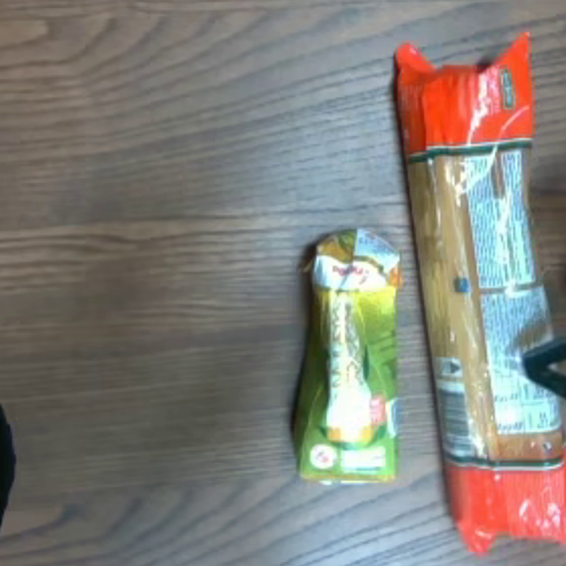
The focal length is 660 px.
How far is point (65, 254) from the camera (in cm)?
38.4
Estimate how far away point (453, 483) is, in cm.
38.9
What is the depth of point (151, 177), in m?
0.392
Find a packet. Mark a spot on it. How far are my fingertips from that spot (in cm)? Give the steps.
Where the fingertips would meet: at (341, 438), depth ≈ 9.5 cm
Packet: at (463, 102), depth ≈ 37.1 cm
Forward = object depth - fingertip depth = 37.1 - 9.5 = 27.6 cm
Right of the fingertips ≈ 6.6 cm
Down from the fingertips ≈ -9.1 cm
Straight-line distance = √(forward² + right² + down²) = √(27.6² + 6.6² + (-9.1)²) = 29.8 cm
